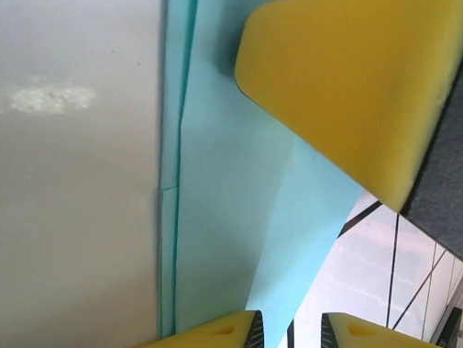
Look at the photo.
Depth aside, aligning with the paper located at [233, 203] needs a move of 0.014 m left and 0.032 m up.
From the lens, the paper located at [233, 203] is about 0.088 m away.
